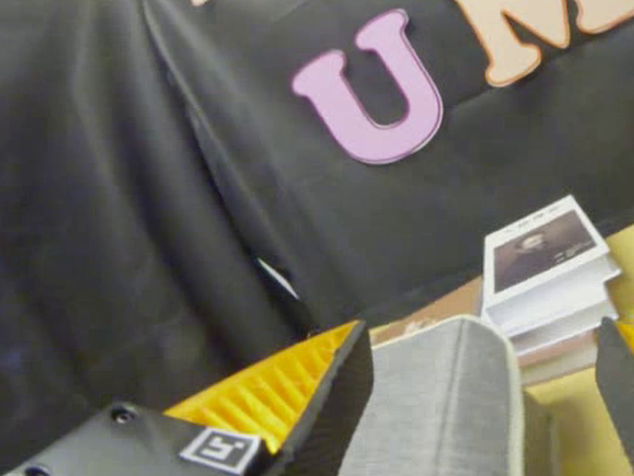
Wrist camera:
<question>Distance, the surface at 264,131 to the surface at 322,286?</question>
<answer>I'd say 0.444 metres.</answer>
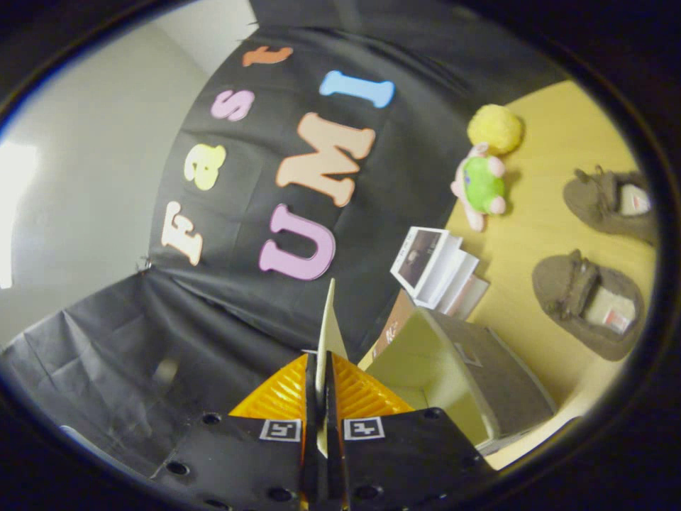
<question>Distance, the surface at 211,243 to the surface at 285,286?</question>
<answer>I'd say 0.453 metres.</answer>
